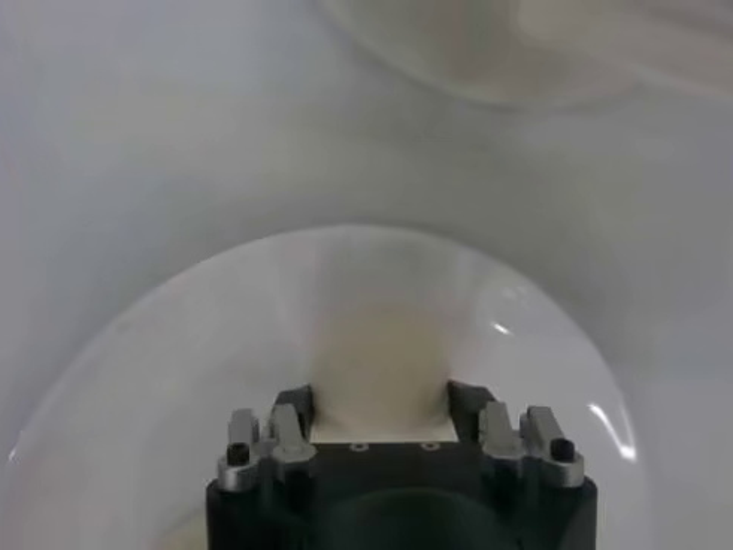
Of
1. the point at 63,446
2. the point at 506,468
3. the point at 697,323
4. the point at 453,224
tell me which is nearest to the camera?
the point at 506,468

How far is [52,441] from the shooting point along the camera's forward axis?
20.2cm

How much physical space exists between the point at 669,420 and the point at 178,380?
272 mm

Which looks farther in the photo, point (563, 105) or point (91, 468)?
point (563, 105)

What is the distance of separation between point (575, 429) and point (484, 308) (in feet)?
0.269

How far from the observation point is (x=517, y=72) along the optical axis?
261 millimetres

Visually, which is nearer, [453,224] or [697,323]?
[453,224]

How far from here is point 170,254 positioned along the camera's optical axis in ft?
0.747

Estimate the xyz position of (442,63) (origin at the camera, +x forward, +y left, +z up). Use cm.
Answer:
(25.1, -3.8, 10.7)

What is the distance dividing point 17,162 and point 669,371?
35.5cm

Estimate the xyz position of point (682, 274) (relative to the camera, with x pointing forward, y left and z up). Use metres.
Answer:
(0.288, -0.185, 0.000)

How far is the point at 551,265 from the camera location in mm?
269

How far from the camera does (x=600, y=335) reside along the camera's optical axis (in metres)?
0.275

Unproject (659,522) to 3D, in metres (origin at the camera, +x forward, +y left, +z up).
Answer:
(0.283, -0.170, -0.144)

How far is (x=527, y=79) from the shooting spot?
10.35 inches

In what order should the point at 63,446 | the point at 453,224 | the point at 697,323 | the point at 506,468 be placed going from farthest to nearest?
the point at 697,323 > the point at 453,224 > the point at 63,446 > the point at 506,468

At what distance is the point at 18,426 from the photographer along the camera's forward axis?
0.214 m

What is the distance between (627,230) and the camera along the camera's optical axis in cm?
28.0

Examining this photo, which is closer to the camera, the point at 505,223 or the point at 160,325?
the point at 160,325

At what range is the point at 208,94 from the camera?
23.2 centimetres

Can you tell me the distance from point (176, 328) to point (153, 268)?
0.033 meters

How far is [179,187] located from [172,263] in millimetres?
36

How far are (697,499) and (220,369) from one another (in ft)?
0.940
